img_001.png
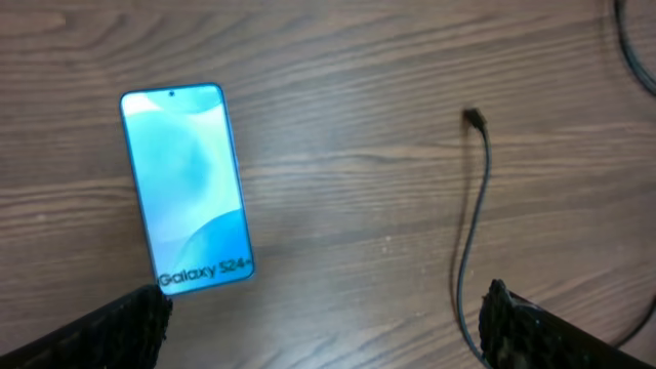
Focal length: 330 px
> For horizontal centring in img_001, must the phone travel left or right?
right
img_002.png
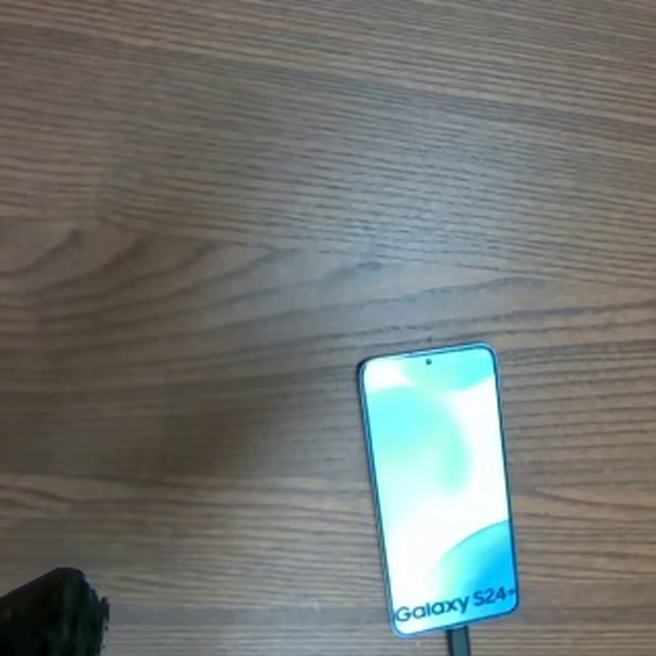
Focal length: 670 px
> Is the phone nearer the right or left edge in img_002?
right
